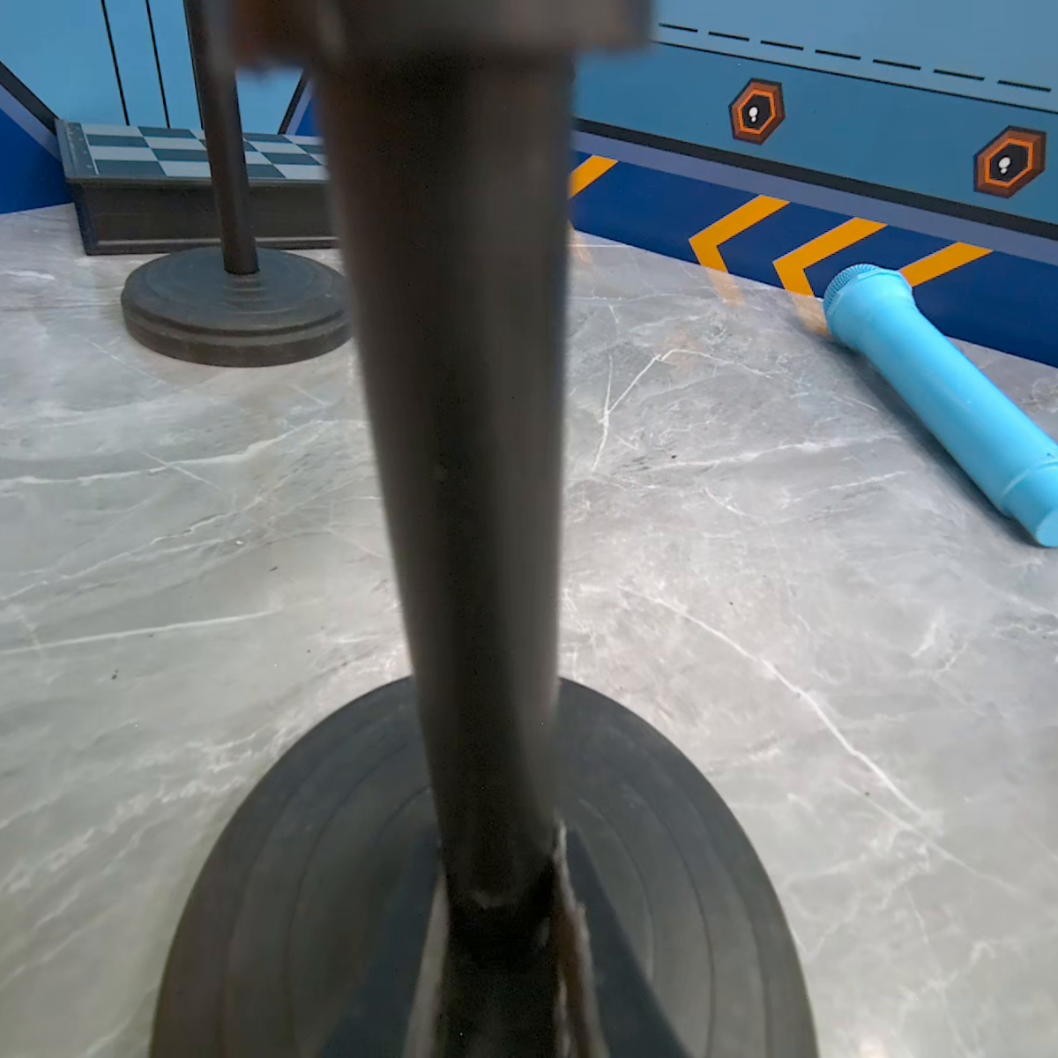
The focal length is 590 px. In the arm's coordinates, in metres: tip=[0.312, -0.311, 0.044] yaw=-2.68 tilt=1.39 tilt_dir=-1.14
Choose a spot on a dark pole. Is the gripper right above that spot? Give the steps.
Dark pole: at (242, 244)
Where the gripper would land: (477, 949)
Error right in the picture ≈ -0.130 m
Error up in the picture ≈ 0.267 m
Picture right, in the arm's axes = (cos(yaw), sin(yaw)) = (cos(-2.68), sin(-2.68)) = (-0.895, -0.445)
Picture up, in the arm's axes = (-sin(yaw), cos(yaw)) = (0.445, -0.895)
Move = error right × picture right + error up × picture up = -0.130 × (-0.895, -0.445) + 0.267 × (0.445, -0.895) = (0.235, -0.181) m
Target = tip + move = (0.312, -0.311) + (0.235, -0.181) = (0.547, -0.492) m
Distance to move = √(0.235² + (-0.181)²) = 0.297 m
Lined up (within 0.02 m)? 0.297 ≥ 0.02, so no
